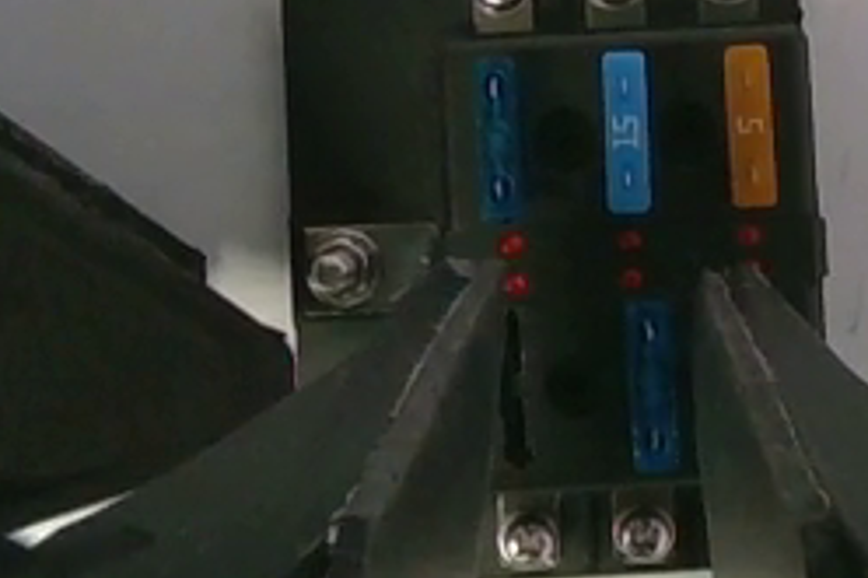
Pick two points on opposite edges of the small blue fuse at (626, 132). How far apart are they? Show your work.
Physical size ≈ 2.0 cm
Opposite edges: (623, 50), (630, 215)
Size in pixels = √((630 - 623)² + (215 - 50)²) = 165 px
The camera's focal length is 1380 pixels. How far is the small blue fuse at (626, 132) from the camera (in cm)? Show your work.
Depth = focal length · physical size / size in pixels = 1380 · 2.0 / 165 = 16.7 cm
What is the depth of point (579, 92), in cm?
16.8
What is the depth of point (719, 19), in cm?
18.4
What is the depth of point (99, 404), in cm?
14.1
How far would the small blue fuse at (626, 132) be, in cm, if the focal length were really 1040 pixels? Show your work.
Depth = focal length · physical size / size in pixels = 1040 · 2.0 / 165 = 12.6 cm
